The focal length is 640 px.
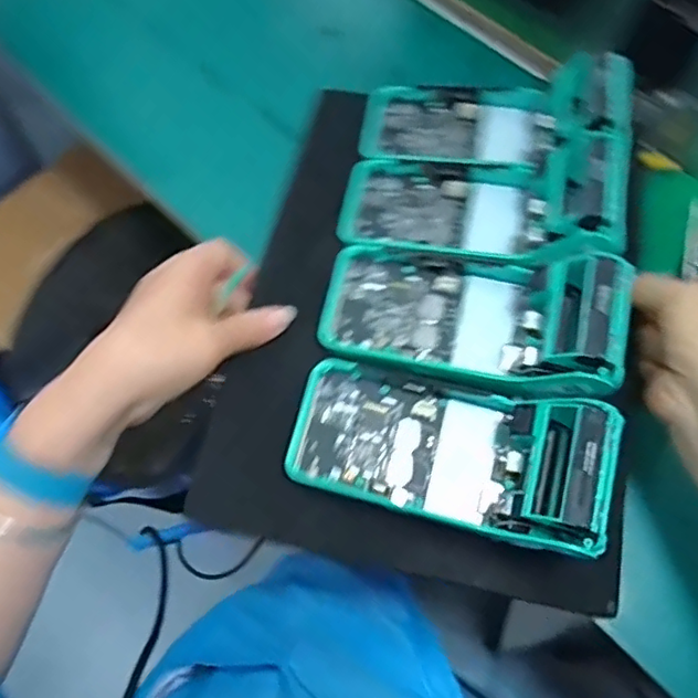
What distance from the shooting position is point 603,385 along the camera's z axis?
13.52 inches

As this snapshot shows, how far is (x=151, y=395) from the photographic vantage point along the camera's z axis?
359 mm

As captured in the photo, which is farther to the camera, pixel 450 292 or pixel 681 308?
pixel 450 292

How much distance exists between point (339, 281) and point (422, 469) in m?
0.131

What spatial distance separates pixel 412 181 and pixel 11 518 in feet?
1.075

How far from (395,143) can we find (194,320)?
213 millimetres

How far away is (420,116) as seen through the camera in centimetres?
48.6

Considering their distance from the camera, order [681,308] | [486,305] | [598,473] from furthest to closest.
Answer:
[486,305] > [681,308] > [598,473]

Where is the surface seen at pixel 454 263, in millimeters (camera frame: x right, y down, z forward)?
(69, -56, 416)

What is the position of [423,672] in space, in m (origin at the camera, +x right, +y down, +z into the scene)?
(0.048, 0.209, 0.414)

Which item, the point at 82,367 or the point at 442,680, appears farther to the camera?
the point at 442,680

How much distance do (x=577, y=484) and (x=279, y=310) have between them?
199mm

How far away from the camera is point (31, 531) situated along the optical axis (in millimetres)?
350

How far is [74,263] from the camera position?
57.5cm

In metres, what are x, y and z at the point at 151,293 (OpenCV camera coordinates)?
(-0.112, -0.032, 0.364)

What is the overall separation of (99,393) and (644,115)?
43.6 centimetres

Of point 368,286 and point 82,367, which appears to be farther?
point 368,286

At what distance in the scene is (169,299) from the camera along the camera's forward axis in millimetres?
362

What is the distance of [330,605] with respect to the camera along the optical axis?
0.454 metres

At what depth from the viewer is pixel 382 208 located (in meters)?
0.444

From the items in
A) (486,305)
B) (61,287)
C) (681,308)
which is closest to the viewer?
(681,308)

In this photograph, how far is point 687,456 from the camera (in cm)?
34.3

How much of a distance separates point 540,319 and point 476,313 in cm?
4.1
